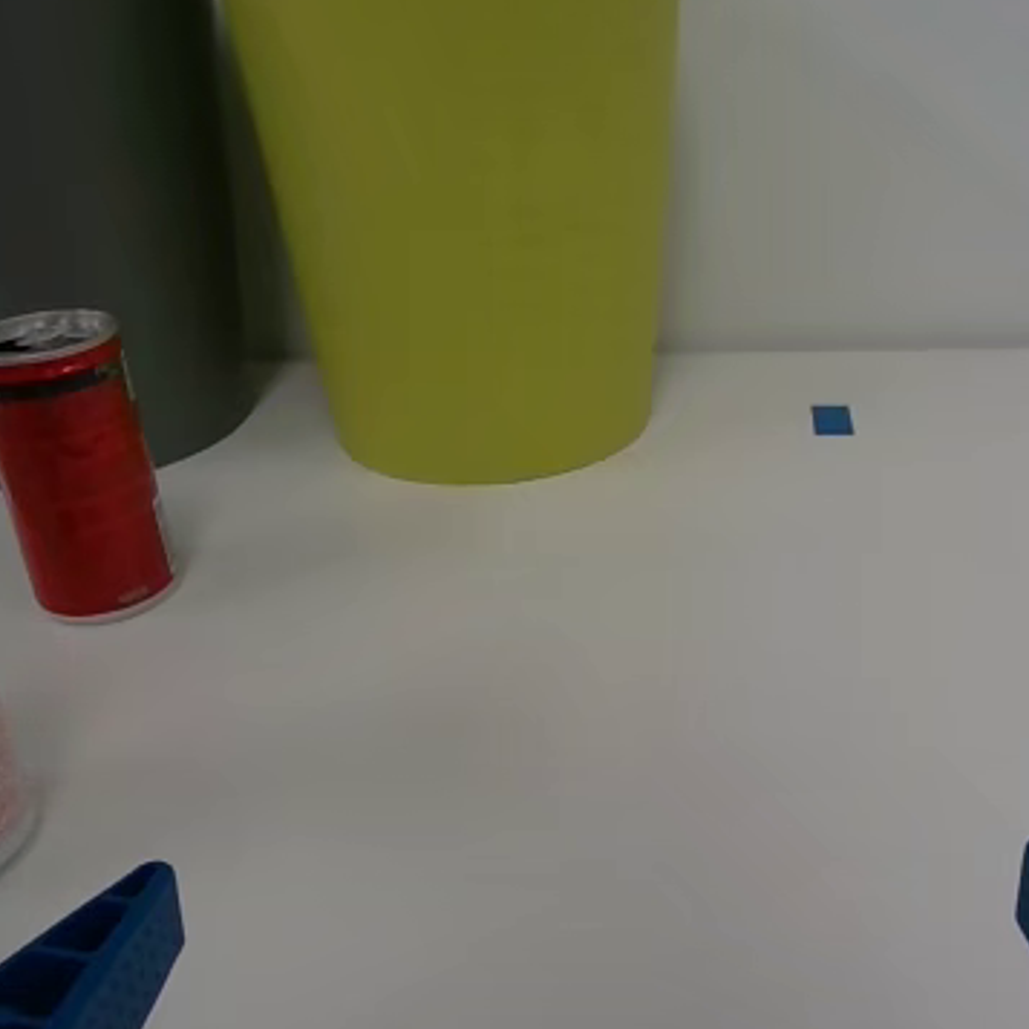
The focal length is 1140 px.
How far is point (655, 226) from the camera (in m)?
0.507
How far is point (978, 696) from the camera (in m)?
0.363
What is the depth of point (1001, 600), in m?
0.413
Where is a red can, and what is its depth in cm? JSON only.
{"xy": [64, 465], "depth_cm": 39.0}
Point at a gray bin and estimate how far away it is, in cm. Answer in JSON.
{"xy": [59, 180], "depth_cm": 45.6}
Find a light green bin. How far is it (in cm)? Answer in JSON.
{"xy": [462, 180], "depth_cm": 43.8}
